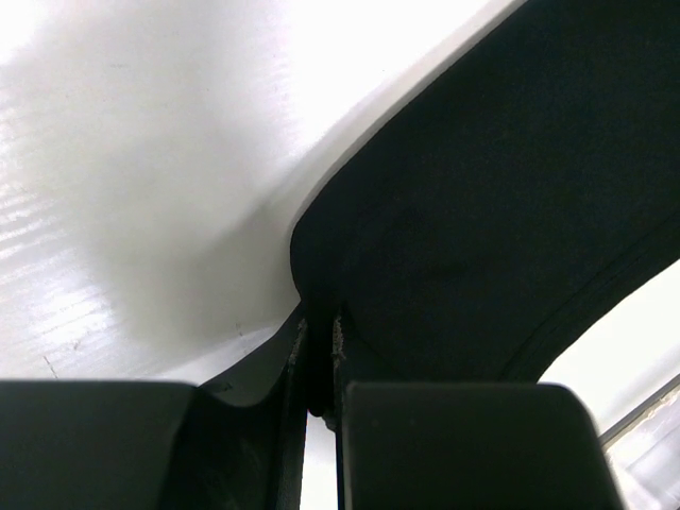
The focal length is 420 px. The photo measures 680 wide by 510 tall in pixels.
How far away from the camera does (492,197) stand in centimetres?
16.1

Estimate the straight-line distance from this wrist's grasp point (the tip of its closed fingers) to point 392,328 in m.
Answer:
0.035

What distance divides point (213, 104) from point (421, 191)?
0.245 ft

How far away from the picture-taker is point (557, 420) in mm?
32

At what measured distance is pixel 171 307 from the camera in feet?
0.414

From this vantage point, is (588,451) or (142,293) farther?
(142,293)

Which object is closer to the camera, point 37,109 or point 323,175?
point 37,109

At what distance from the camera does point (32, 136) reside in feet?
0.304

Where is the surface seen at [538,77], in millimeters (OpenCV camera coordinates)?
(70, -64, 146)

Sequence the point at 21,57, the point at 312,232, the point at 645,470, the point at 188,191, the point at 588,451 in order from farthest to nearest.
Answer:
the point at 645,470 → the point at 312,232 → the point at 188,191 → the point at 21,57 → the point at 588,451

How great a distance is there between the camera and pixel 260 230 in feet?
0.423

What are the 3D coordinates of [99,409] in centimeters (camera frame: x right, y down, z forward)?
(-1.9, 1.2, 3.3)

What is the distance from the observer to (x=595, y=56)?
0.151 meters

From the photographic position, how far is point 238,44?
10.4 cm

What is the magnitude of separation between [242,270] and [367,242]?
1.70 inches

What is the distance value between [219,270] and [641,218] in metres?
0.203

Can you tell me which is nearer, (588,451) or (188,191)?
(588,451)

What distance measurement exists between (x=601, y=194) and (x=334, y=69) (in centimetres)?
14.1

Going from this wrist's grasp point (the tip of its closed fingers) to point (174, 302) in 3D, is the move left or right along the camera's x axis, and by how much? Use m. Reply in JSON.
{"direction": "left", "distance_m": 0.044}

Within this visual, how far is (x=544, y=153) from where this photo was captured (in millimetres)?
162

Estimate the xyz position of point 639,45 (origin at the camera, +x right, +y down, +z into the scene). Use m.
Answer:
(0.113, -0.081, 0.156)

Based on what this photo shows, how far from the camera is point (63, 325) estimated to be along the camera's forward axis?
114 millimetres

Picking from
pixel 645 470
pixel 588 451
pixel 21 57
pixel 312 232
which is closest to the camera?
pixel 588 451

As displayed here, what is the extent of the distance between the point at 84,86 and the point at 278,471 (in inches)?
3.58

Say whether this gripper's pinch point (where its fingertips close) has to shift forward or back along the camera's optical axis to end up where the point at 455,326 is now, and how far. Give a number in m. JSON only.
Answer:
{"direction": "forward", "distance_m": 0.034}

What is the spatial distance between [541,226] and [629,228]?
0.062 meters

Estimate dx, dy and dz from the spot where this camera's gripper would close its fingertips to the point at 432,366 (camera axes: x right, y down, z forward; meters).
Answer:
(0.048, 0.032, 0.039)
